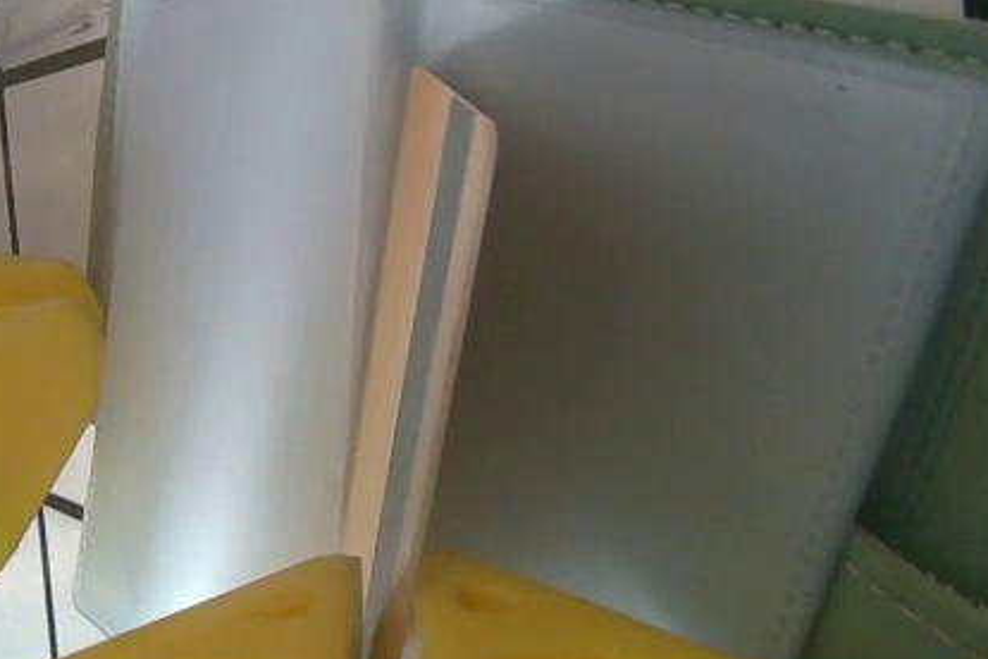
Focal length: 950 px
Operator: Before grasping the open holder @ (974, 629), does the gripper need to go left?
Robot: No
